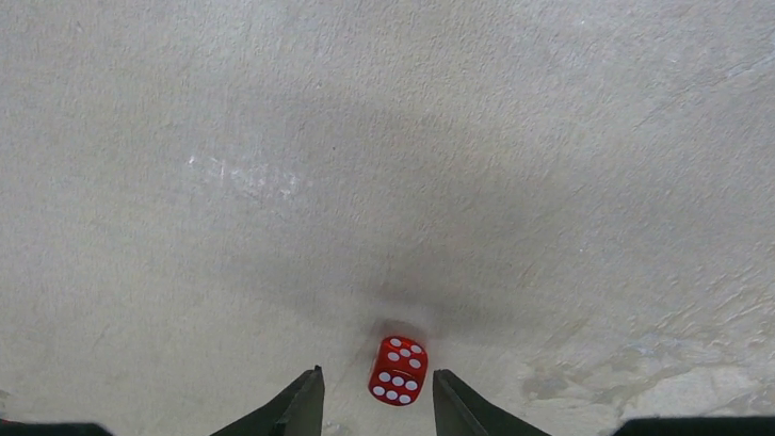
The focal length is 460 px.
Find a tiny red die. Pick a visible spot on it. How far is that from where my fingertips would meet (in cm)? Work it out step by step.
Where the fingertips would meet: pixel (378, 375), depth ≈ 14.6 cm
Tiny red die: pixel (401, 362), depth ≈ 15.9 cm
Forward = object depth − fingertip depth = 15.9 − 14.6 = 1.3 cm
Right of the fingertips ≈ 0.8 cm
Down from the fingertips ≈ -0.1 cm
Distance = √(forward² + right² + down²) = √(1.3² + 0.8² + (-0.1)²) = 1.5 cm
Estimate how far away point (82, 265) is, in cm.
17.0
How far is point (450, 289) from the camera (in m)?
0.157
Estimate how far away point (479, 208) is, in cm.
14.3
